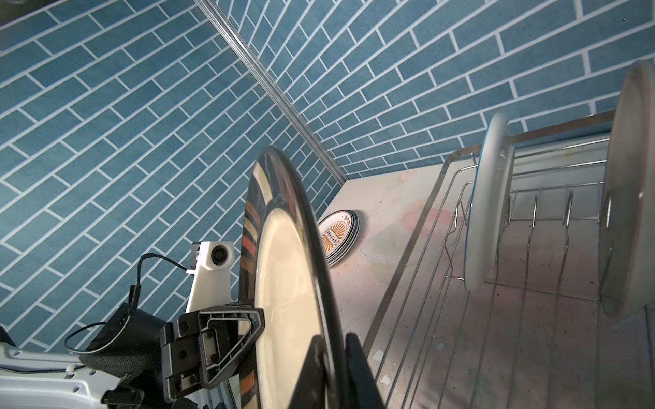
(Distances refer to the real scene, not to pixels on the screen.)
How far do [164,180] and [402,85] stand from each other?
68.2cm

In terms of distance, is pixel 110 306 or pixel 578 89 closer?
pixel 578 89

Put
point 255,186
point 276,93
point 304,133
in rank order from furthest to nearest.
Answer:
point 304,133 → point 276,93 → point 255,186

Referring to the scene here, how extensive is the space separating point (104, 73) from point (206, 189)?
0.35m

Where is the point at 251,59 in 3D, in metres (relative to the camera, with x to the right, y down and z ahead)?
(-0.273, -0.484, 0.766)

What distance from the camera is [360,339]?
420 millimetres

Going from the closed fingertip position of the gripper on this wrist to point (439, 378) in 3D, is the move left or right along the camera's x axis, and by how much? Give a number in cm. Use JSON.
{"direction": "right", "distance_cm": 14.3}

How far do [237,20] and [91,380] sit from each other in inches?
33.38

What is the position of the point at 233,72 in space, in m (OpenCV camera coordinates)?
(-0.327, -0.439, 0.758)

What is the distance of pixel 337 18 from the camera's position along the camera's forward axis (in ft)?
1.71

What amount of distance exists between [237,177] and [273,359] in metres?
0.68

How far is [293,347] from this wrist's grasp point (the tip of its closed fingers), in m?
0.08

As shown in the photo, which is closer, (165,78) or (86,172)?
(86,172)

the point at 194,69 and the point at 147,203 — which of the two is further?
the point at 194,69

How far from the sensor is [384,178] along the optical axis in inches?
29.93

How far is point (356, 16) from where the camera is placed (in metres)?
0.49

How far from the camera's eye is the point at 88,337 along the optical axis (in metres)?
0.56

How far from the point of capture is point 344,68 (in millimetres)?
607

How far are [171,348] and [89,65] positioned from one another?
741 millimetres

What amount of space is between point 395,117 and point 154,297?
0.82 m

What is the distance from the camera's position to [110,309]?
1.933 feet

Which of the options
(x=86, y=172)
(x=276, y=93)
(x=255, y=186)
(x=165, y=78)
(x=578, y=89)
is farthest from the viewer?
(x=276, y=93)

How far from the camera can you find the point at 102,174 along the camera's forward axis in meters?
0.58

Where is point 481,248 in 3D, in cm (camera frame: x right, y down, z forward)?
(14.4, 3.1, 22.3)

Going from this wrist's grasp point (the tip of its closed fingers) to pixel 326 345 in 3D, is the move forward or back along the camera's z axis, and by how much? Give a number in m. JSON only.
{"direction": "back", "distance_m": 0.021}

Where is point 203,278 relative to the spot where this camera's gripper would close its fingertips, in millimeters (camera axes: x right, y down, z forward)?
(-136, 13, 148)

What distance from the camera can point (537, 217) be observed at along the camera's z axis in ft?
1.19
